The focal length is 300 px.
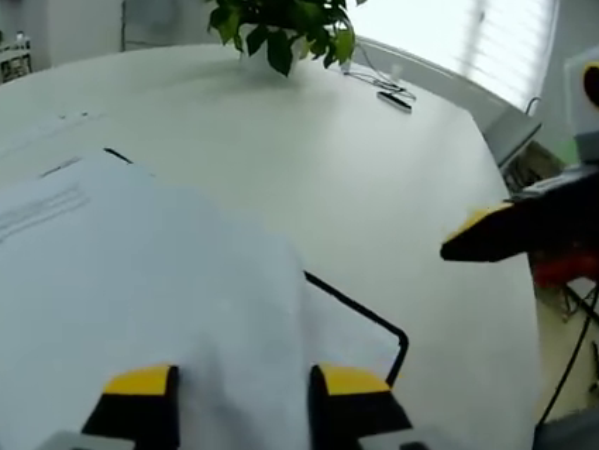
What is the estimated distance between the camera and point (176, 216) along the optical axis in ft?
0.63

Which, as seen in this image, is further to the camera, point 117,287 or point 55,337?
point 117,287

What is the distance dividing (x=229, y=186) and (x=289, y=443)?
0.20 m

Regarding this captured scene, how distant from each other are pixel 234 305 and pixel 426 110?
93.6cm

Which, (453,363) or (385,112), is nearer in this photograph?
(453,363)

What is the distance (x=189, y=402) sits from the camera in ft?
0.33

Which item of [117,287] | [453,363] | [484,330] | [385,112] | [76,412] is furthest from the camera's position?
[385,112]

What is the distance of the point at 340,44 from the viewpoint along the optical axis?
0.64m

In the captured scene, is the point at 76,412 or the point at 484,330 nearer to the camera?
the point at 76,412

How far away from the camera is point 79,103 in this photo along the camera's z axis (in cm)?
35.0

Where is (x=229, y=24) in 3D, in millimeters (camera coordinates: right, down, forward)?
(-143, -474, 572)

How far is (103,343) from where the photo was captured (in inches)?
4.27

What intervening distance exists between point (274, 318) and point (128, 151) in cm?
23.3

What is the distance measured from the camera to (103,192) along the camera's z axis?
0.19 metres

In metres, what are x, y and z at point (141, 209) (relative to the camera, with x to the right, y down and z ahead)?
(-0.110, -0.012, 0.187)

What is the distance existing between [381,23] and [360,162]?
206.3cm

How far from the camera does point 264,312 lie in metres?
0.14

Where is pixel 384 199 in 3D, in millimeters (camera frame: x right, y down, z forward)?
(88, -26, 299)

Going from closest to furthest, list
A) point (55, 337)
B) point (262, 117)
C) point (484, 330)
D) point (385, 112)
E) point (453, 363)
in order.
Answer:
point (55, 337) → point (453, 363) → point (484, 330) → point (262, 117) → point (385, 112)

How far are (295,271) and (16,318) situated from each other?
0.16 m

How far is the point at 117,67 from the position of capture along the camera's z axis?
581mm

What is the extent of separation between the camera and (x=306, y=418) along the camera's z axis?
10.5 cm

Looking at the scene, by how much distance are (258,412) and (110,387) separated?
6.0 cm
